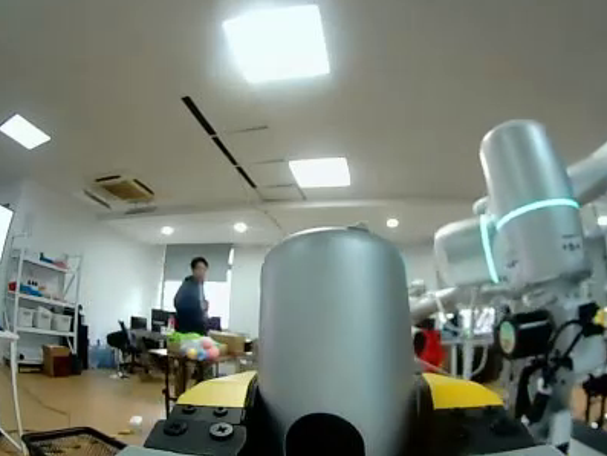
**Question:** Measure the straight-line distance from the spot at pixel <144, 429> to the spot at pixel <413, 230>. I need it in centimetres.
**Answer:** It's about 453 cm.

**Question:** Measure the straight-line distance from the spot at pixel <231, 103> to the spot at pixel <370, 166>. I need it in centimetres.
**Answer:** It's about 163 cm.

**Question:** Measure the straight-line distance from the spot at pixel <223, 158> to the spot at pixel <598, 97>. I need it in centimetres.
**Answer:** It's about 367 cm.

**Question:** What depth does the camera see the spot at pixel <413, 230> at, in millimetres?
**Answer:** The spot at pixel <413, 230> sits about 4935 mm away.

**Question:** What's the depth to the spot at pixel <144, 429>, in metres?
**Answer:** The spot at pixel <144, 429> sits about 2.09 m away.

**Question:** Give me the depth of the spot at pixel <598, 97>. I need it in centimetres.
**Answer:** Depth: 173 cm.

